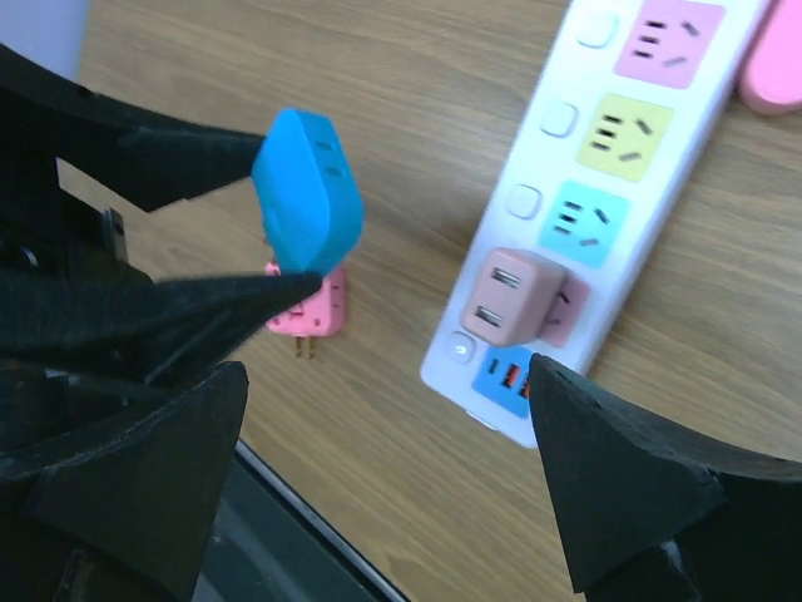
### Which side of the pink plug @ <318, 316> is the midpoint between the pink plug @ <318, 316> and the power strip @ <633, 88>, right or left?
right

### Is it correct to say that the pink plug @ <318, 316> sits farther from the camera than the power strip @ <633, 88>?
yes

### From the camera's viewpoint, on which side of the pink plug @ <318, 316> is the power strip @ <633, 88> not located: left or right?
left

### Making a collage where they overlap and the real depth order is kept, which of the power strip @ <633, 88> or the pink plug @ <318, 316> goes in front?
the power strip

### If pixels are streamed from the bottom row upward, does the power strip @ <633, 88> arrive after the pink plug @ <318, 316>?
yes

